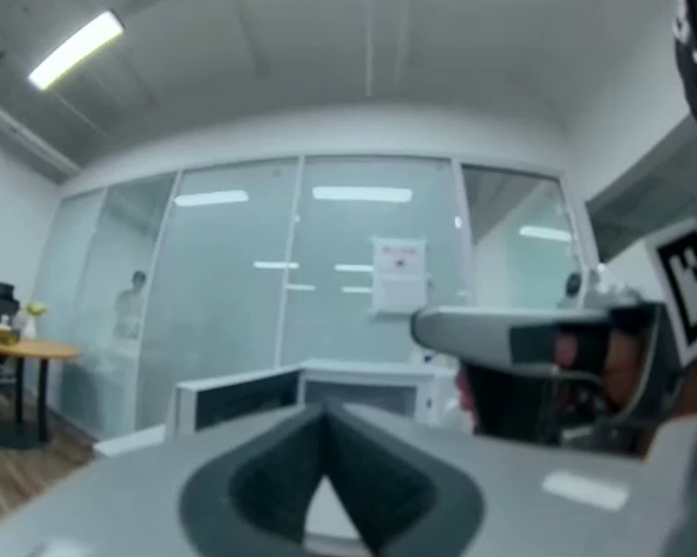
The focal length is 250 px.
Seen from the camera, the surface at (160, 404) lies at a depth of 127.7 cm.
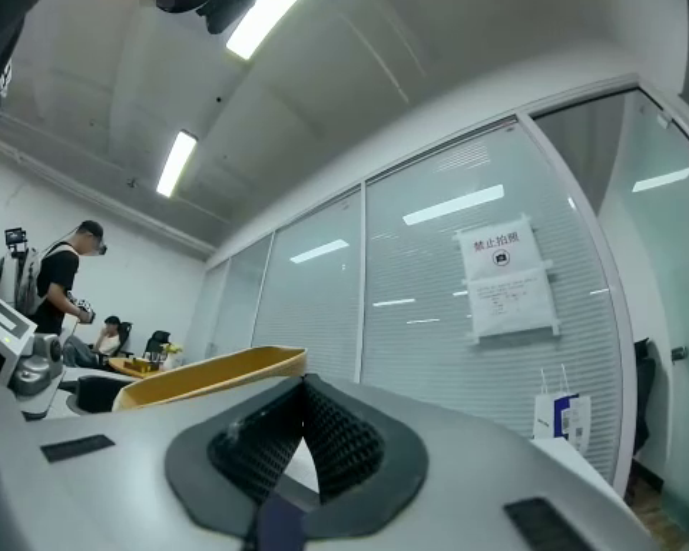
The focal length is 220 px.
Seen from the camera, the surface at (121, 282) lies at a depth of 218.6 cm.
